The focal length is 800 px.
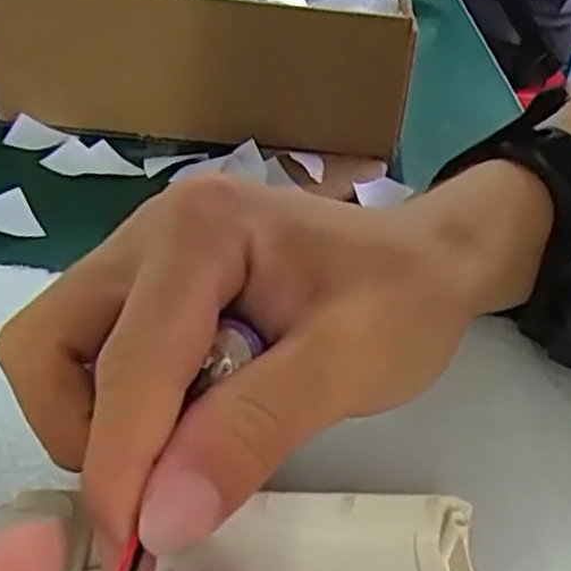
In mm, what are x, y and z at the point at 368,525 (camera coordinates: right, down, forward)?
(19, 55, 185)

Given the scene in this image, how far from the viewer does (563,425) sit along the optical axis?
24.5 centimetres

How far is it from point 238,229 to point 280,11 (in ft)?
0.72

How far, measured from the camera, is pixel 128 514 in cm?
14.5

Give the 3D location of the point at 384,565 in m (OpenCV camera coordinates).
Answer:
(0.022, 0.063, 0.181)

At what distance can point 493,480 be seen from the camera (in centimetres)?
22.0

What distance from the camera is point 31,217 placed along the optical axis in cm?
33.0

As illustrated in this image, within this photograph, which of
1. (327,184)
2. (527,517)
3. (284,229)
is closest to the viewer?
(284,229)

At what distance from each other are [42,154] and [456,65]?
0.44 m

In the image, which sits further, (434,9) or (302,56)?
(434,9)

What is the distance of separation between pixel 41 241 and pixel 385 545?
7.74 inches

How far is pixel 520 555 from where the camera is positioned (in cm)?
20.3

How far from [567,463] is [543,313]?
0.185 ft

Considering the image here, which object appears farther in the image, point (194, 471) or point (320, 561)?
point (320, 561)

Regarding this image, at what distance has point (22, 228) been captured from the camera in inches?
12.72

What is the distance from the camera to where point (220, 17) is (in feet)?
1.25

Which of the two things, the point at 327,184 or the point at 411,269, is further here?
the point at 327,184

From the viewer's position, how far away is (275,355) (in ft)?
0.53

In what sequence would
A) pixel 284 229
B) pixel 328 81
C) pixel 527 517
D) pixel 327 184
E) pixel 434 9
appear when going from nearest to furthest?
1. pixel 284 229
2. pixel 527 517
3. pixel 327 184
4. pixel 328 81
5. pixel 434 9

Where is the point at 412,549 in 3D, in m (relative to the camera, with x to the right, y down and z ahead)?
(0.029, 0.061, 0.184)

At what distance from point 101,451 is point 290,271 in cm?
5.3

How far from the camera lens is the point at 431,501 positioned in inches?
7.34

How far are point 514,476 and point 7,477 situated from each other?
13.7 centimetres
